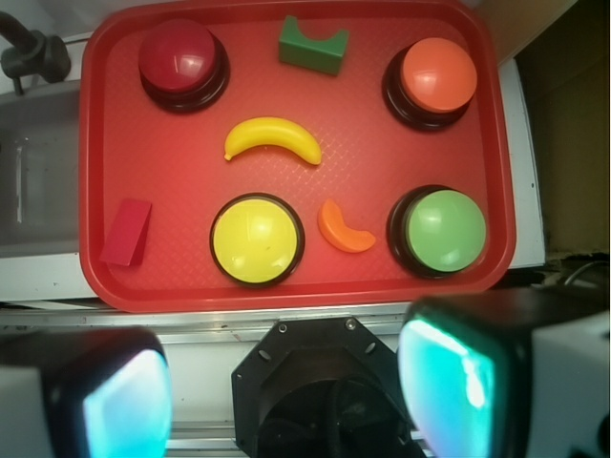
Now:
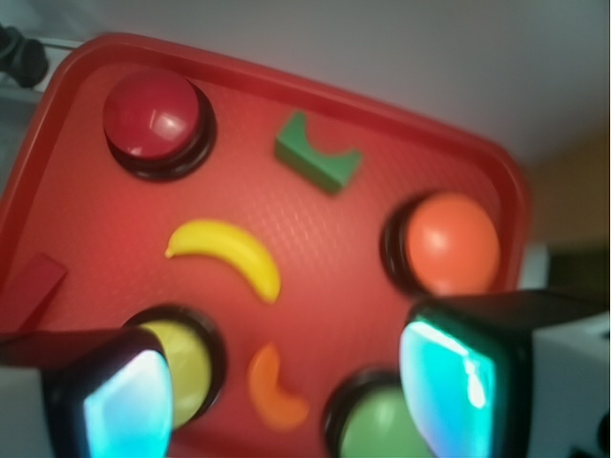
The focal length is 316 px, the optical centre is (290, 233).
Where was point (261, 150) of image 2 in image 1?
[267, 60]
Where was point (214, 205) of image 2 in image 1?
[247, 112]
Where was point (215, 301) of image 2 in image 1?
[275, 181]
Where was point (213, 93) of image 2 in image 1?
[214, 30]
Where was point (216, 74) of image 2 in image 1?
[211, 14]
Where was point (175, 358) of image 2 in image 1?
[265, 218]
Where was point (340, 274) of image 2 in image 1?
[362, 131]
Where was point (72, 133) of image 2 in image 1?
[115, 98]
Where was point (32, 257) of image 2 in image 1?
[121, 200]
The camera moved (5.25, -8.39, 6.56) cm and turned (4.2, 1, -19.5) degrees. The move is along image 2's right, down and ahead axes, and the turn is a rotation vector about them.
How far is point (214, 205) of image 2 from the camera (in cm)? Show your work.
Same point in image 1: (247, 112)
Lens distortion: small
Without the rotation = (247, 112) rotated by (-4.2, -1, 19.5) degrees = (281, 129)
Disparity in y = 129 - 205 = -76 px
Pixels from centre = 129 - 233 = -104 px
Depth = (focal length * move down - pixels from centre * move ahead) / disparity = (316 * (-8.39) - (-104) * 6.56) / (-76) = (-2651.24 - (-682.24)) / (-76) = -1969 / (-76) = 25.9 cm
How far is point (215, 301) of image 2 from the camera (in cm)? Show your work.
Same point in image 1: (275, 181)
Lens distortion: small
Without the rotation = (275, 181) rotated by (-4.2, -1, 19.5) degrees = (284, 201)
Disparity in y = 201 - 301 = -100 px
Pixels from centre = 201 - 233 = -32 px
Depth = (focal length * move down - pixels from centre * move ahead) / disparity = (316 * (-8.39) - (-32) * 6.56) / (-100) = (-2651.24 - (-209.92)) / (-100) = -2441.32 / (-100) = 24.4 cm
